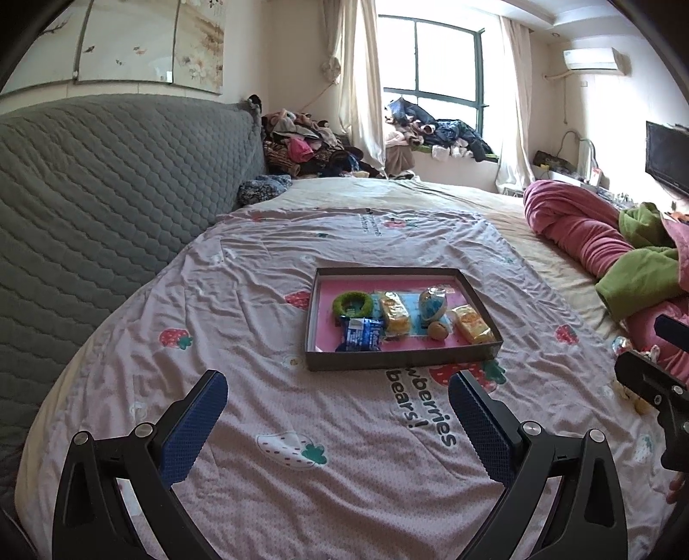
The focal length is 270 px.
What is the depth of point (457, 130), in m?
2.320
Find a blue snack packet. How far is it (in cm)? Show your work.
Position in the image: (360, 333)
Opposite edges: (343, 334), (380, 338)
Apparent span = √((380 - 343)² + (338 - 334)²) = 37 px
Actual span ≈ 5.5 cm
Distance = focal length × actual span / apparent span = 270 × 5.5 / 37 = 40.1 cm
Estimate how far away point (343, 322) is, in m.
0.422
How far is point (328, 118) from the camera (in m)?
2.166
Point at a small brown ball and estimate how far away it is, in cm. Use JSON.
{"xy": [439, 331], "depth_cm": 39.1}
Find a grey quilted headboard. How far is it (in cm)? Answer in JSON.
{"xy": [154, 193], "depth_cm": 61.5}
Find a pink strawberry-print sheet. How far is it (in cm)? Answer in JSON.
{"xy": [338, 465], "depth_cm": 24.1}
